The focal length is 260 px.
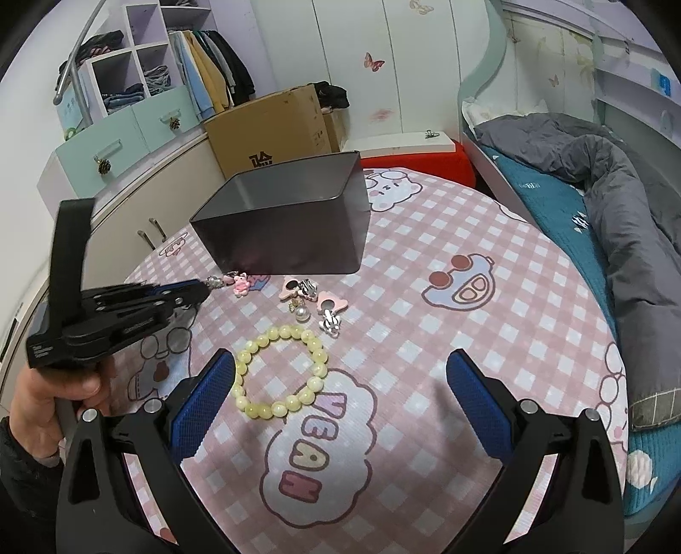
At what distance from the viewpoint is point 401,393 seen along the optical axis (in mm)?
135

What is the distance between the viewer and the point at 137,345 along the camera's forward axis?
7.99 inches

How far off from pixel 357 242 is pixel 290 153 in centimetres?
93.0

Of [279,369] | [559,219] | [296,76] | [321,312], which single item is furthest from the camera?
[296,76]

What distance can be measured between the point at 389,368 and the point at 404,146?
4.557 ft

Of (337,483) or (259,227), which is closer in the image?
(337,483)

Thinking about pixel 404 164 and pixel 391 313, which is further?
pixel 404 164

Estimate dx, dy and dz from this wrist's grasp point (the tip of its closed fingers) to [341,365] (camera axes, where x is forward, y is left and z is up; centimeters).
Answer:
(2.6, 0.0, -1.8)

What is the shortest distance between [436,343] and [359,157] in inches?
6.47

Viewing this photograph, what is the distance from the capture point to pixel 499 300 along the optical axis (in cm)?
16.1

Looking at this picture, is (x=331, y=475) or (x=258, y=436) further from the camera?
(x=258, y=436)

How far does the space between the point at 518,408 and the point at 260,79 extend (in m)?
1.765

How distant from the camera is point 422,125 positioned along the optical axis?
4.574 ft

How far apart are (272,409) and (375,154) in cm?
141.1

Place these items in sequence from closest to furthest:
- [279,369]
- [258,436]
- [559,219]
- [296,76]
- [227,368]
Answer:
[227,368]
[258,436]
[279,369]
[559,219]
[296,76]

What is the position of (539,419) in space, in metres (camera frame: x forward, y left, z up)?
(0.054, -0.061, -0.043)

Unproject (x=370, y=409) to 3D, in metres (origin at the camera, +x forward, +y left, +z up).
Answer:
(0.132, -0.017, -0.073)

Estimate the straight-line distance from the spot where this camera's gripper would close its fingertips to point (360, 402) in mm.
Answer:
36

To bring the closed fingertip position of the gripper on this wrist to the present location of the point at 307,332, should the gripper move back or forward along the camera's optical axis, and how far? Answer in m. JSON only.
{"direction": "forward", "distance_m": 0.040}

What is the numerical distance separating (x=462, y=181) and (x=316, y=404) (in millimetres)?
1472

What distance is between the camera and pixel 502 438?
0.057 meters

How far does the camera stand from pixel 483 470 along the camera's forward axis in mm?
91

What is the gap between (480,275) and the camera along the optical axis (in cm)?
18.0

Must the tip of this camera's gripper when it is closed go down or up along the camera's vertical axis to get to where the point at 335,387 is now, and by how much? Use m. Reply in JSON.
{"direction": "down", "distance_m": 0.028}

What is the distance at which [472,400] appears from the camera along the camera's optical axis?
0.268ft

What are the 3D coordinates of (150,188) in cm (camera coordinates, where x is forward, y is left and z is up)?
(69.9, 65.3, 30.7)

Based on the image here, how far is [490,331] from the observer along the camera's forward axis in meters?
0.147
